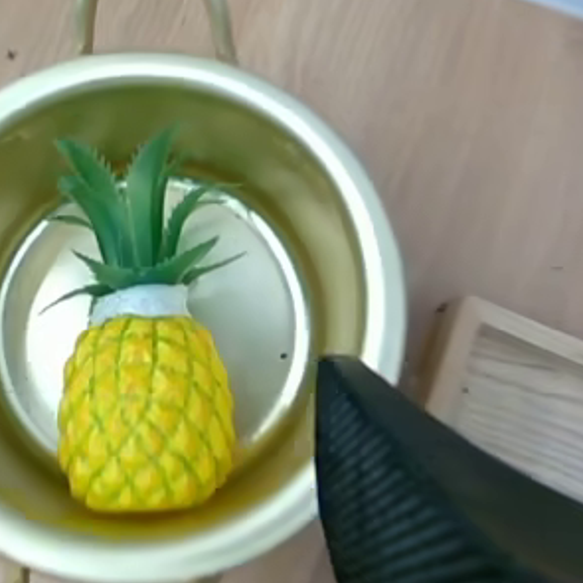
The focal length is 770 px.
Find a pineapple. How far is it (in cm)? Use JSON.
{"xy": [147, 400], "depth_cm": 23.8}
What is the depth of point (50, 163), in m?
0.29
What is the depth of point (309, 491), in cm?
21.3
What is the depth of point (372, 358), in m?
0.23
